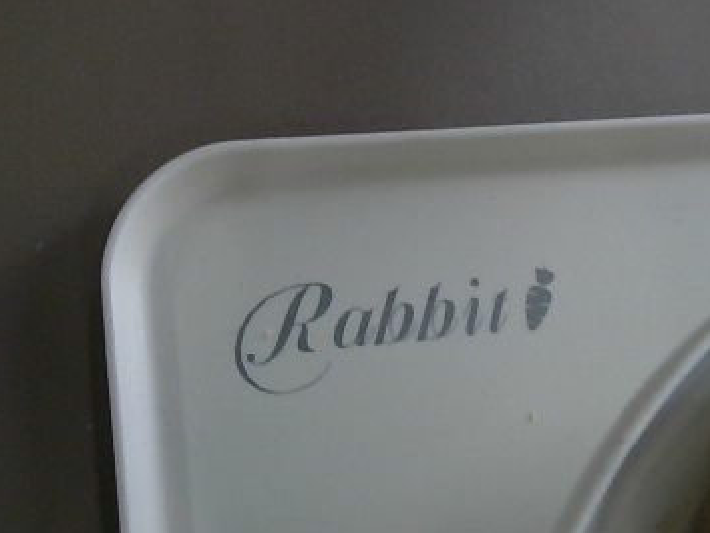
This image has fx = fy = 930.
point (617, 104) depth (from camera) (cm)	26.6
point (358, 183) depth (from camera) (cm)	25.1
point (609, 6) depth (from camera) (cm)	27.1
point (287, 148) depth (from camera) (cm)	24.4
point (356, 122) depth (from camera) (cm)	25.7
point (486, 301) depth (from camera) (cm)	25.0
